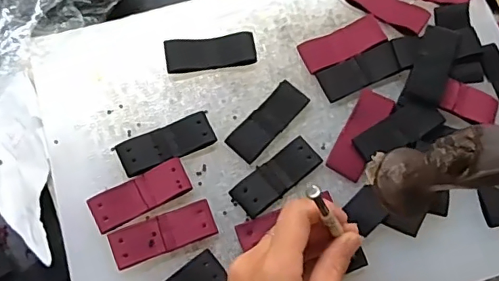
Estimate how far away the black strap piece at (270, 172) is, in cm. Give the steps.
Edge pixels: (240, 206), (311, 147)
Real size ≈ 6.4 cm
Size in the image = sqrt((311 - 240)^2 + (206 - 147)^2) = 92 px
Focal length ≈ 510 px
Distance from the camera = focal length * real size / size in the image = 510 * 6.4 / 92 = 35.5 cm
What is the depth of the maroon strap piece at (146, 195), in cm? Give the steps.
Edge pixels: (93, 218), (186, 172)
Real size ≈ 6.9 cm
Size in the image = sqrt((186 - 93)^2 + (218 - 172)^2) = 104 px
Distance from the camera = focal length * real size / size in the image = 510 * 6.9 / 104 = 33.8 cm
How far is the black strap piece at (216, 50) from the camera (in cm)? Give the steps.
Edge pixels: (165, 58), (255, 47)
Real size ≈ 6.8 cm
Size in the image = sqrt((255 - 165)^2 + (58 - 47)^2) = 91 px
Distance from the camera = focal length * real size / size in the image = 510 * 6.8 / 91 = 38.1 cm
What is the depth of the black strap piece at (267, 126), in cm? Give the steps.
Edge pixels: (297, 89), (237, 153)
Real size ≈ 6.4 cm
Size in the image = sqrt((297 - 237)^2 + (153 - 89)^2) = 88 px
Distance from the camera = focal length * real size / size in the image = 510 * 6.4 / 88 = 37.1 cm
